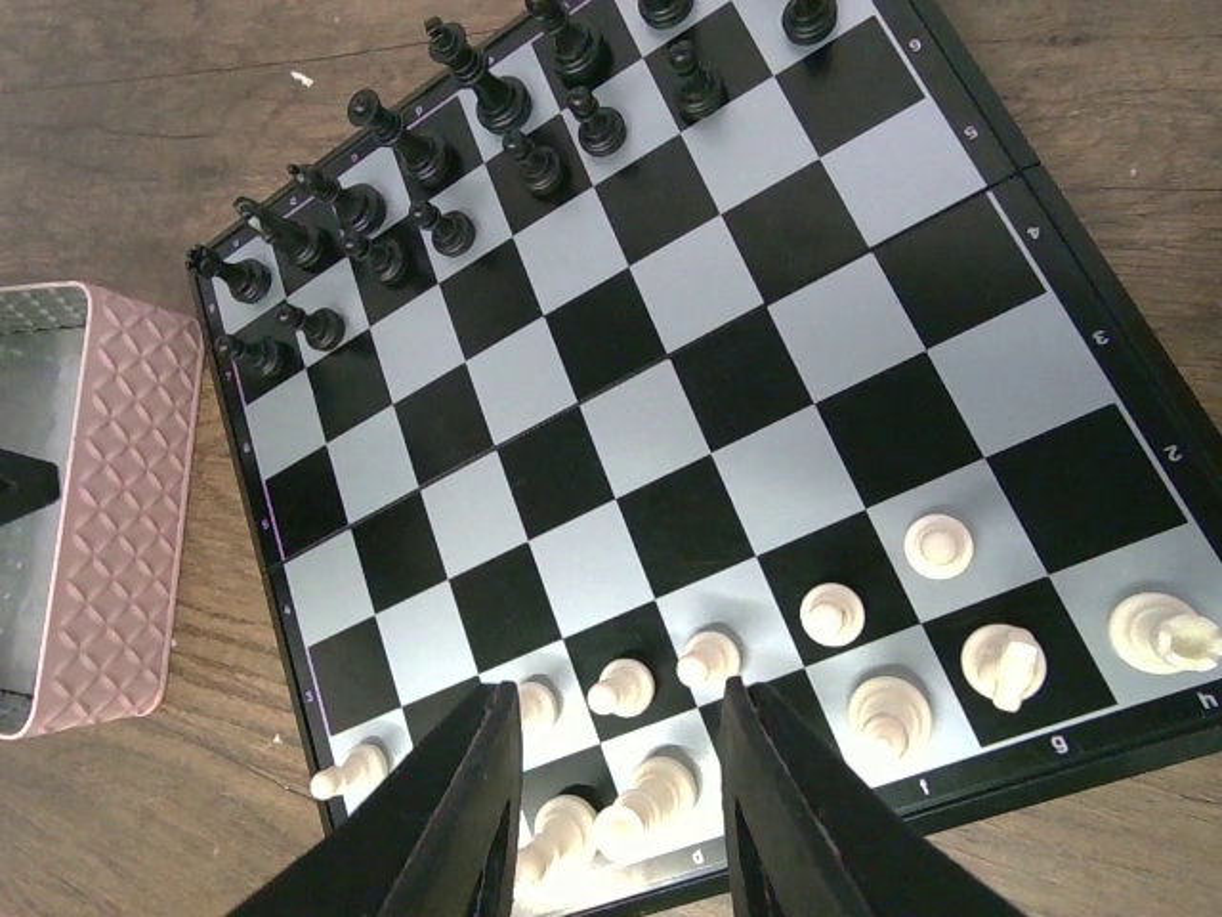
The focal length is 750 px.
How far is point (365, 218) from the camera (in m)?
0.27
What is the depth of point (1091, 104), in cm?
20.2
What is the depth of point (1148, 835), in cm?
17.7
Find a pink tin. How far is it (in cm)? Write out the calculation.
Position in the image: (100, 367)
Edges: (101, 289), (101, 721)
Apparent span = 721 - 289 = 432 px
True span ≈ 16.3 cm
Depth = focal length * true span / apparent span = 750 * 16.3 / 432 = 28.3 cm
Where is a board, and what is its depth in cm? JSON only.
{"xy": [795, 325], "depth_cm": 20.9}
